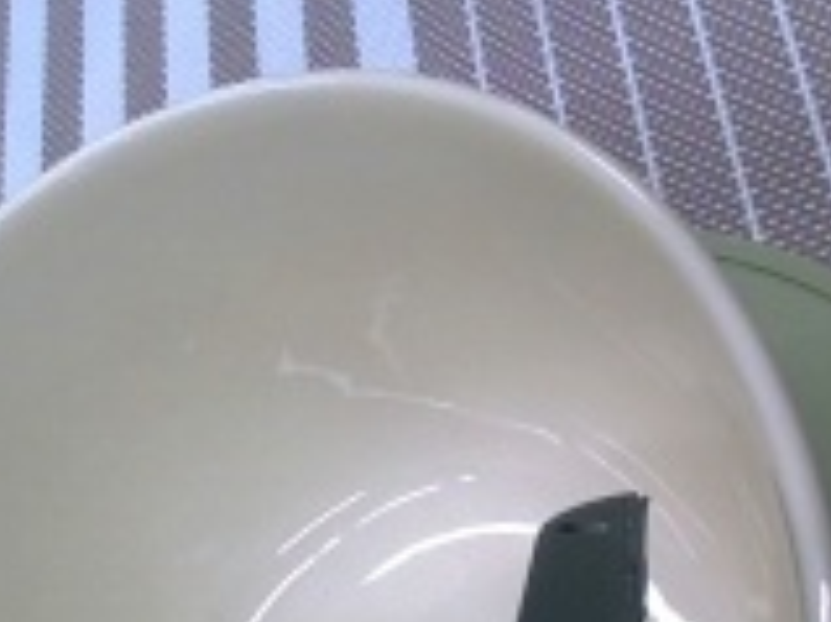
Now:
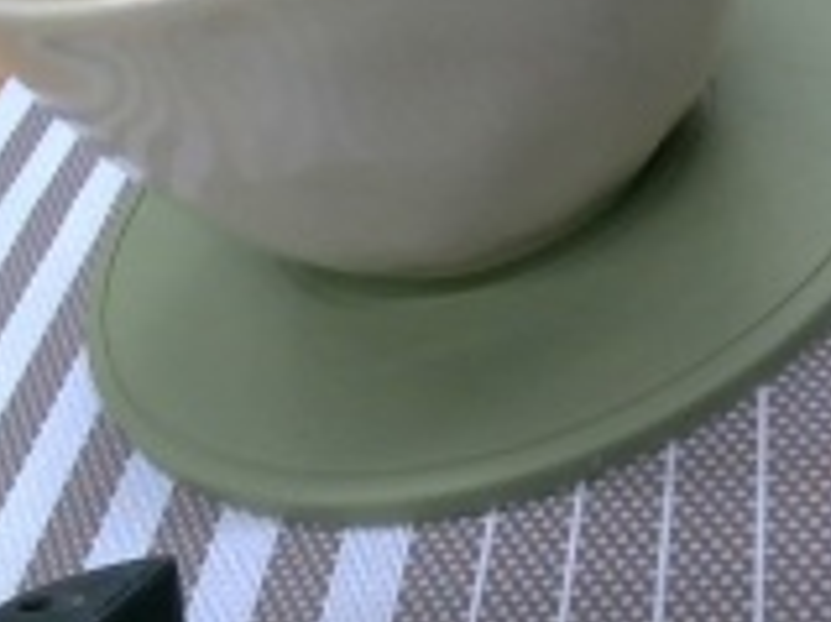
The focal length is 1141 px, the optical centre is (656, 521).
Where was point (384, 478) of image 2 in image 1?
out of view
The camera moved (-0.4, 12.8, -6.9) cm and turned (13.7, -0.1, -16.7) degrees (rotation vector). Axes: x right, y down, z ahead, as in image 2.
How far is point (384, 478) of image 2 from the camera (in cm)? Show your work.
In image 1: out of view, so can't triangulate
Depth by eye ~ 16.4 cm
